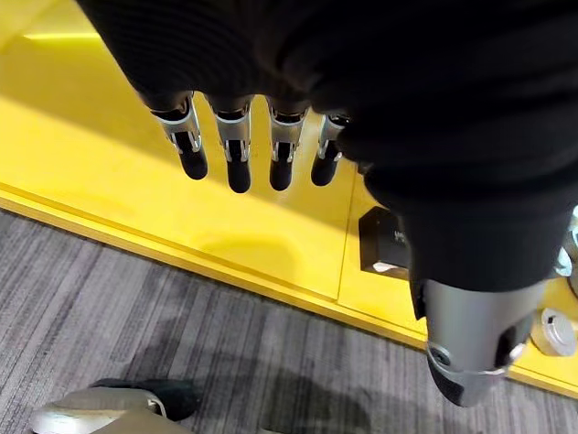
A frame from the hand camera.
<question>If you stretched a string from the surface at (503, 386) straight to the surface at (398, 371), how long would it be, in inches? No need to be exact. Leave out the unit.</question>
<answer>13</answer>
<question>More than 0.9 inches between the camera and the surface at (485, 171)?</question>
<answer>Yes</answer>
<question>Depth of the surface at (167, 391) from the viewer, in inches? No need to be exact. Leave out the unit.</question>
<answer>19</answer>
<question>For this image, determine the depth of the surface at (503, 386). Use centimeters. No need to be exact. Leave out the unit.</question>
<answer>70</answer>
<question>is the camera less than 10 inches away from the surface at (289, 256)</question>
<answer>No</answer>
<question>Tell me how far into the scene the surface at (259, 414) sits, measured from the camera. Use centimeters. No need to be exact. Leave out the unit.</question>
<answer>50</answer>
